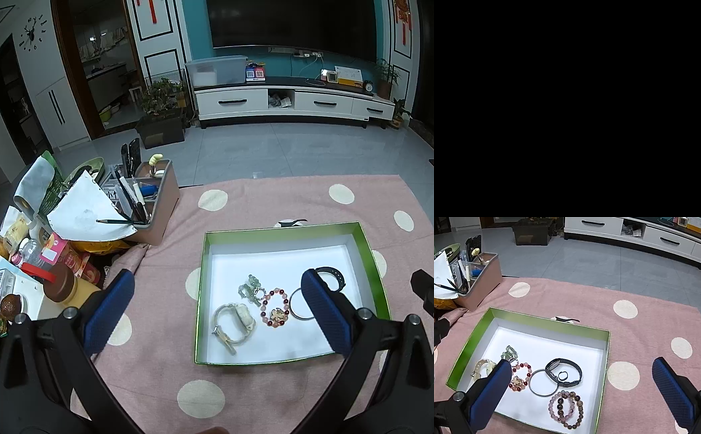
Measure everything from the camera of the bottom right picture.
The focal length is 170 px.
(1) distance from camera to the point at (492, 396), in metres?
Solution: Around 0.086 metres.
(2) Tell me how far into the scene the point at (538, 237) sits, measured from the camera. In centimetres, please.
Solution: Roughly 156.7 centimetres.
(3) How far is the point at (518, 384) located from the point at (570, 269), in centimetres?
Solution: Just about 118.3 centimetres.
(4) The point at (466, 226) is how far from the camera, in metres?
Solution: Around 2.111 metres.
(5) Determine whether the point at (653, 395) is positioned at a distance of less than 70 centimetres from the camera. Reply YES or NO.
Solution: YES
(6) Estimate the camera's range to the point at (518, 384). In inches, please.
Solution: Close to 12.8 inches.
